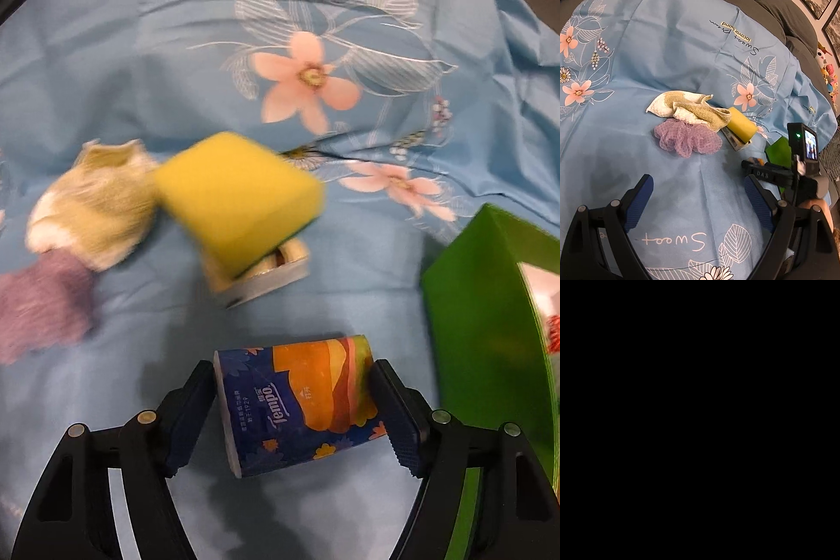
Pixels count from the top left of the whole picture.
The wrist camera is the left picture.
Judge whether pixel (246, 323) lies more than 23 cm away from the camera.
No

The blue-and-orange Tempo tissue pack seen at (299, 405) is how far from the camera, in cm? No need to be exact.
9 cm.

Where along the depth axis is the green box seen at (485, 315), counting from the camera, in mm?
Approximately 92 mm.

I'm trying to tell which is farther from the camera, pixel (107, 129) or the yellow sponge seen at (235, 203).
Pixel (107, 129) lies farther out.

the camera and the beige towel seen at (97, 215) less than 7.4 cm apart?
No

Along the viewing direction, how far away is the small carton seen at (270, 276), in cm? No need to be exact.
About 14 cm from the camera.

